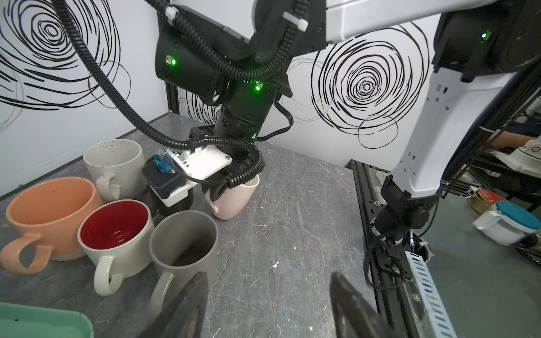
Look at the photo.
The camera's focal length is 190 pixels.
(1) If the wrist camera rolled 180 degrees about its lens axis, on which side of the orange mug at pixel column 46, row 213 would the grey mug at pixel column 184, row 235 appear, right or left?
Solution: left
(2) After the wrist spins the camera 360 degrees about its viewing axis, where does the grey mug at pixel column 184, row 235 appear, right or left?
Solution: left
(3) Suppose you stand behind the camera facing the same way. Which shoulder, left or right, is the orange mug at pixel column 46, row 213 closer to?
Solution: left
